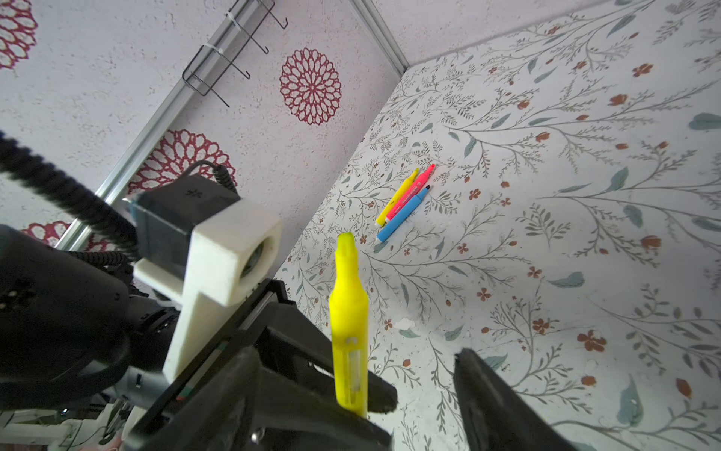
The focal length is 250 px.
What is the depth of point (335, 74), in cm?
68.4
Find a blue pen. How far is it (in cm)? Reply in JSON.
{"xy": [417, 199], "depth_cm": 41.5}
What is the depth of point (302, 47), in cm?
62.6
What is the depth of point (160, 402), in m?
0.111
